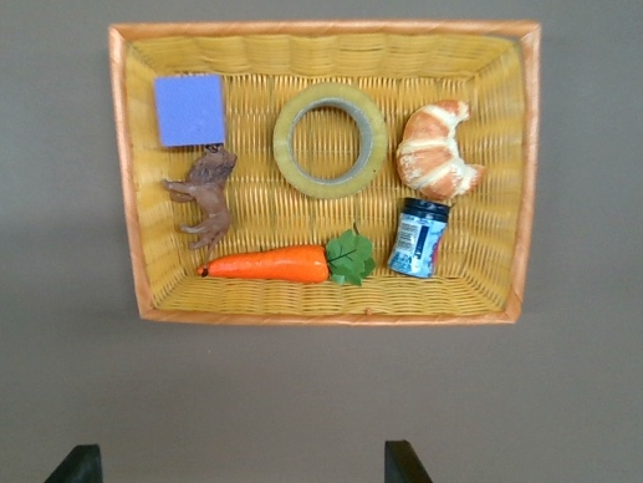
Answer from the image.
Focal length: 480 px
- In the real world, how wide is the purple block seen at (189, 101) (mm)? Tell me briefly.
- About 61 mm, judging by the image.
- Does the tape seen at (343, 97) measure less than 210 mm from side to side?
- Yep
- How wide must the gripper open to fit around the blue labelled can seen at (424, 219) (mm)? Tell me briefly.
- About 42 mm across.
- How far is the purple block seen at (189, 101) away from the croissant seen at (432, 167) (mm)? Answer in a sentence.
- It's about 241 mm.
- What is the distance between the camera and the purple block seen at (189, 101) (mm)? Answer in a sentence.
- I'd say 439 mm.
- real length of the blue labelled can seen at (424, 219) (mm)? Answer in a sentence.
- It's about 74 mm long.
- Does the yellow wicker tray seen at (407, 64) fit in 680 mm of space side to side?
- Yep
